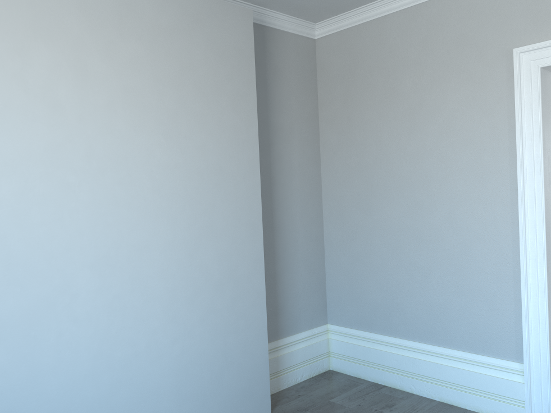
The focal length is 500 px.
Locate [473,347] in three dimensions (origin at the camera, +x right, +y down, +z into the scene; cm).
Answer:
(126, 89, 317)

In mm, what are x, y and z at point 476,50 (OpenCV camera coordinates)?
(1233, -959, 3066)

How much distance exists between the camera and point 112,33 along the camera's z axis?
8.22 ft

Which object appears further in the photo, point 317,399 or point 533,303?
point 317,399

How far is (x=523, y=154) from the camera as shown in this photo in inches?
113

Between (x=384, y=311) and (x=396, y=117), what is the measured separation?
1.40 metres

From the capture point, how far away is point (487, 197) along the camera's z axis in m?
3.06

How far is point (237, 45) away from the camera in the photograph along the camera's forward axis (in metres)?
3.07

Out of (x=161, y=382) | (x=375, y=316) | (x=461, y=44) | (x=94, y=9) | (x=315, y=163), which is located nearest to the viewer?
(x=94, y=9)

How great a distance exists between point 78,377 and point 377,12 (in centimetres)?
298

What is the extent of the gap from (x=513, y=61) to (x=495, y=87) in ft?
0.56

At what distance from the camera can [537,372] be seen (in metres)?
2.88

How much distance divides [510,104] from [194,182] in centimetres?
191

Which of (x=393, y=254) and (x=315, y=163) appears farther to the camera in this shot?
(x=315, y=163)

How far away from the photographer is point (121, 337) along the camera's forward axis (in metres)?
2.52

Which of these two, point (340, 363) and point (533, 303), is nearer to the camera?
point (533, 303)

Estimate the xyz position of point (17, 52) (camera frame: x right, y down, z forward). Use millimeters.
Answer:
(-1139, -681, 2199)

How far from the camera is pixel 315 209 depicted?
156 inches

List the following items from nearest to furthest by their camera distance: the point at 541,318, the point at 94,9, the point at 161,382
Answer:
the point at 94,9, the point at 161,382, the point at 541,318

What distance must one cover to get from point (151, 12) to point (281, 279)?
2014 millimetres

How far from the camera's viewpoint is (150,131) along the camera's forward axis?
2.65m

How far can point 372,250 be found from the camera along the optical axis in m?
3.69

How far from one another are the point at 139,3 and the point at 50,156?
3.13 ft
